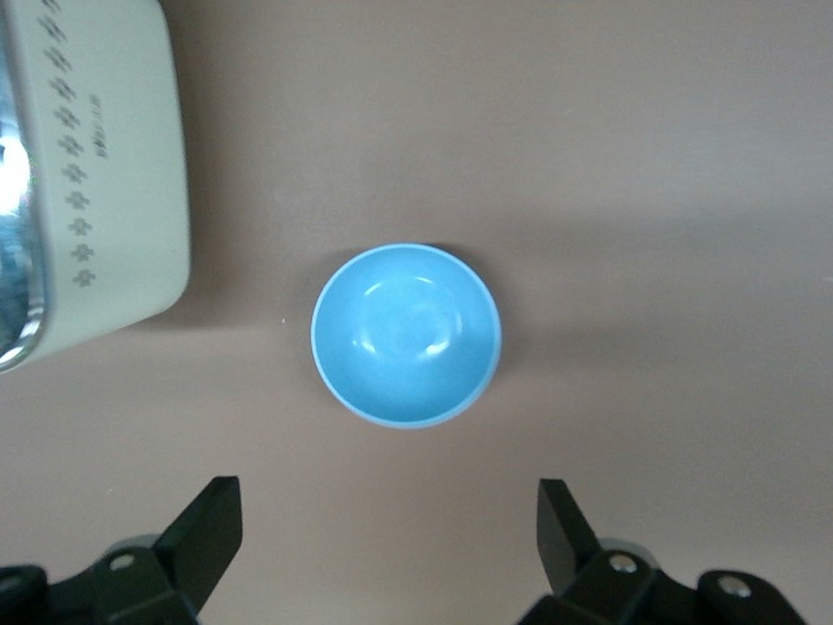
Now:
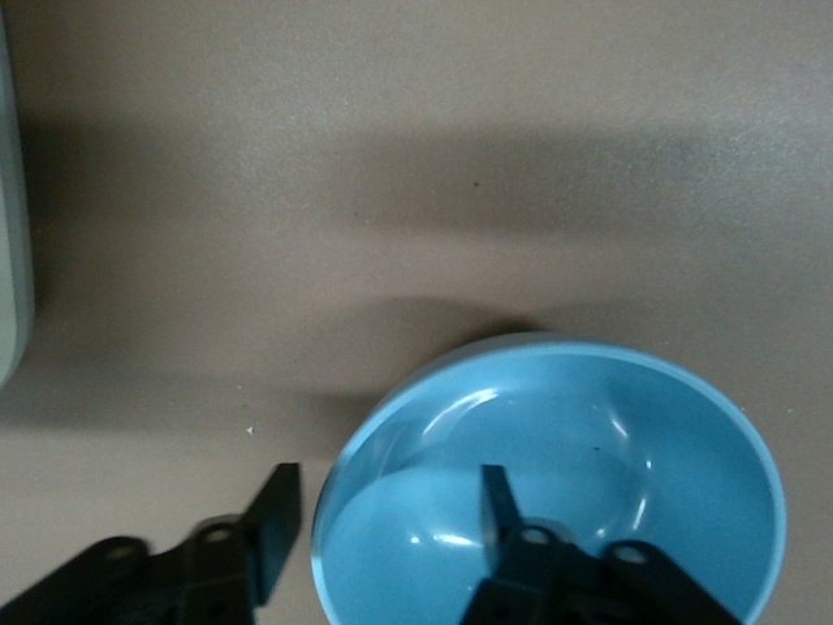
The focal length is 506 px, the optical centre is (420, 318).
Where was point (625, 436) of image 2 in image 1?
[449, 302]
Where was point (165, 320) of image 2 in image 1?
[244, 270]
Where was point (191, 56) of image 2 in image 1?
[253, 158]
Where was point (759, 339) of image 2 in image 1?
[509, 255]
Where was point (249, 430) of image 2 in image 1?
[283, 320]
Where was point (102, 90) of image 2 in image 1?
[218, 175]
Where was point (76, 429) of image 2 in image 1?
[203, 327]
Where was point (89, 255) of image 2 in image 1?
[211, 243]
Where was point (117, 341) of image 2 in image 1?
[222, 282]
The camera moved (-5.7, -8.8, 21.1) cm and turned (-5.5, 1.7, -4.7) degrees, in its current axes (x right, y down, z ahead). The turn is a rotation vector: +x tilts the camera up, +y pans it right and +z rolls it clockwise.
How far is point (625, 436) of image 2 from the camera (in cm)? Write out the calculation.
Same point in image 1: (449, 302)
Lens distortion: small
With the camera's turn undone = (449, 302) rotated by (5.5, -1.7, 4.7) degrees = (437, 255)
Shift in x = 437 - 625 = -188 px
Pixels from centre = 437 - 420 = 17 px
Depth = (focal length * move right - pixels from centre * move ahead) / shift = (506 * (-5.7) - 17 * 21.1) / (-188) = (-2884.2 - 358.7) / (-188) = -3242.9 / (-188) = 17.2 cm
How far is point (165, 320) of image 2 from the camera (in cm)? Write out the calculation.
Same point in image 1: (244, 270)
Lens distortion: small
With the camera's turn undone = (244, 270) rotated by (5.5, -1.7, 4.7) degrees = (231, 204)
Shift in y = 204 - 320 = -116 px
Pixels from centre = 204 - 318 = -114 px
Depth = (focal length * move down - pixels from centre * move ahead) / shift = (506 * (-8.8) - (-114) * 21.1) / (-116) = (-4452.8 - (-2405.4)) / (-116) = -2047.4 / (-116) = 17.7 cm
